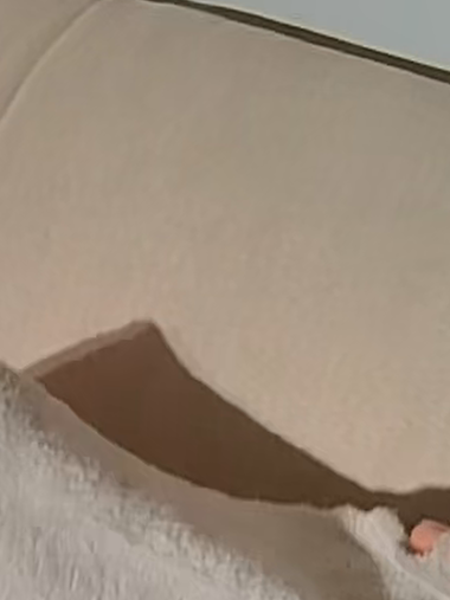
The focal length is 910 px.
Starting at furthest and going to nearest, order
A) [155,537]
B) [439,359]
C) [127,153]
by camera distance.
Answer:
[127,153] > [439,359] > [155,537]

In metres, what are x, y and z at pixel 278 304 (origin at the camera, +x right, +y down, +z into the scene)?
(0.019, 0.002, 0.318)

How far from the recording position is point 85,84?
0.36 metres

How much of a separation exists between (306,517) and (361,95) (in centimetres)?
16.4

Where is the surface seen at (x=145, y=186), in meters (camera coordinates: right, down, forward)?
(-0.029, -0.040, 0.337)

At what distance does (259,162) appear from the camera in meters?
0.34

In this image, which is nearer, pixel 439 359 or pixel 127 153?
pixel 439 359

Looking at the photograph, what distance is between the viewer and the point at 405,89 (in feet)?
1.19

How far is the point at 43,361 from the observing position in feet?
1.11

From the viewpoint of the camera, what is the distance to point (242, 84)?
14.33 inches

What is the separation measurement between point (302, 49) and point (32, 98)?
108mm

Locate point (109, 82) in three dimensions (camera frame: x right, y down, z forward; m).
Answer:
(-0.044, -0.081, 0.361)

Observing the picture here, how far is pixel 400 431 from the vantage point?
0.30m

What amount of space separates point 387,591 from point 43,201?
18.3 cm

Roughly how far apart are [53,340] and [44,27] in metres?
0.13

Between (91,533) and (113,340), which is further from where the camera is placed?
(113,340)

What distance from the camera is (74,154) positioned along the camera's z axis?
34.3 centimetres

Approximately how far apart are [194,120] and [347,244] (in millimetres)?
76

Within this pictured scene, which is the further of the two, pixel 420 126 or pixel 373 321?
pixel 420 126

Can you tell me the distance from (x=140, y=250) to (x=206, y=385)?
0.175ft

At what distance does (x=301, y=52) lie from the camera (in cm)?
37.9

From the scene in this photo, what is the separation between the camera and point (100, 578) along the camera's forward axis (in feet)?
0.91

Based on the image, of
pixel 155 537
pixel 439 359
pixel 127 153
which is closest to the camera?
pixel 155 537
